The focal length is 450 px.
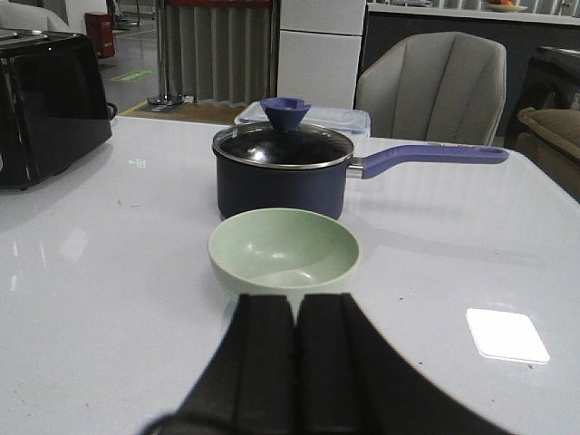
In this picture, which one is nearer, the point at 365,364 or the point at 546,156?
the point at 365,364

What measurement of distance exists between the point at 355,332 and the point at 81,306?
1.177 feet

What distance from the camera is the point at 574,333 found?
0.397 meters

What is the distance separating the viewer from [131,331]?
1.206ft

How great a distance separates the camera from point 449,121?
1.500 m

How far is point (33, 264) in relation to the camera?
445 millimetres

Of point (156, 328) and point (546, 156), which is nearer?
point (156, 328)

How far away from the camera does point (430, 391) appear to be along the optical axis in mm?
77

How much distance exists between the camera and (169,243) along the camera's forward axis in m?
0.495

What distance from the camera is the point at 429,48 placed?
150.9cm

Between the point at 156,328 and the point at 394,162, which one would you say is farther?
the point at 394,162

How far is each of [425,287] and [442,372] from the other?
11.2 cm

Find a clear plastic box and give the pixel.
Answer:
(305, 115)

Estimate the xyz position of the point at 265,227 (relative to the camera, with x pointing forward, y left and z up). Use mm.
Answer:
(453, 22, -20)

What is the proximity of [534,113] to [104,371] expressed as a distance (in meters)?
1.660

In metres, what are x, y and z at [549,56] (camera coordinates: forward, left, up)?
(1.938, -1.130, 0.647)

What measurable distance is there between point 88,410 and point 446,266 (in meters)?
0.362

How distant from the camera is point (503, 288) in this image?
0.452 metres
